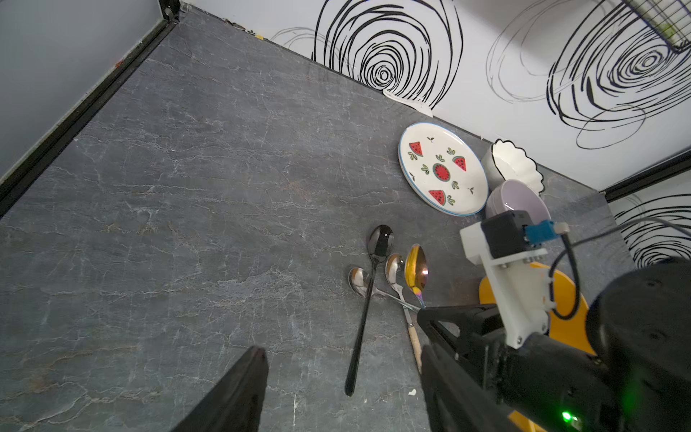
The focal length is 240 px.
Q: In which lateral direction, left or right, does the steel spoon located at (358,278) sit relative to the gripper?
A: Right.
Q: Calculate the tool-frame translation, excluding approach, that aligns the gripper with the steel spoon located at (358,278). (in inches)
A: 0.9 inches right, 5.2 inches down.
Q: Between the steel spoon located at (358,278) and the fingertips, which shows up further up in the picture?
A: The steel spoon located at (358,278).
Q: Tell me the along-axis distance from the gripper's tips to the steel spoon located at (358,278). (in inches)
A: 8.0 inches.
